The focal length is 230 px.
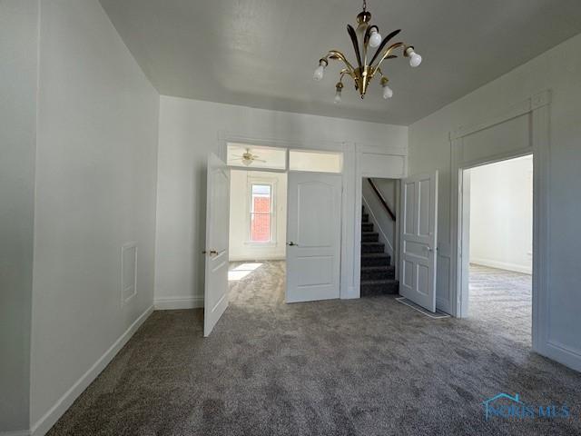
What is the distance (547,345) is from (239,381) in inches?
112

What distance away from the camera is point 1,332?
1.23 m

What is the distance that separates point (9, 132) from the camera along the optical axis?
123cm

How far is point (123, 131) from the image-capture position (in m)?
2.23

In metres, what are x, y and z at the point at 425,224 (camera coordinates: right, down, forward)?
(1.96, 0.10, 3.39)

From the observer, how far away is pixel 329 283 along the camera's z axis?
376 cm

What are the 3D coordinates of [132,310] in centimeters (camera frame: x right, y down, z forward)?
(-171, 100, 253)

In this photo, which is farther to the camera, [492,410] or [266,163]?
[266,163]

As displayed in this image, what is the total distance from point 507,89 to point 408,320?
289 cm

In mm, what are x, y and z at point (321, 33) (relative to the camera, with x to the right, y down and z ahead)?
(273, -1610, 2029)

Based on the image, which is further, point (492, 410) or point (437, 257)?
point (437, 257)

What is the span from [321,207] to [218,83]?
2212mm

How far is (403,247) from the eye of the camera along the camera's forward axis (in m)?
3.88

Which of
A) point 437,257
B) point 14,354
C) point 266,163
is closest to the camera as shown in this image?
point 14,354

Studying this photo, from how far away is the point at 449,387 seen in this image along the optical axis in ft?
5.89

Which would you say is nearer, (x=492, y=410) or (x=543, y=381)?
(x=492, y=410)

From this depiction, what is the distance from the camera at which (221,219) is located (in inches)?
118

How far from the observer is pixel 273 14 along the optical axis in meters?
1.86

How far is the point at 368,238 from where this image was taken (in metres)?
4.93

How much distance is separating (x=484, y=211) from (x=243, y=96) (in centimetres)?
747

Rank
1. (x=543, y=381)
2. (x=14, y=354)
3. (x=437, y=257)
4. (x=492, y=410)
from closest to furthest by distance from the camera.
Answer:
(x=14, y=354) → (x=492, y=410) → (x=543, y=381) → (x=437, y=257)

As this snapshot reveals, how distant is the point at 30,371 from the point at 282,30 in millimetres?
2892

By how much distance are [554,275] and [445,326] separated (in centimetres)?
118
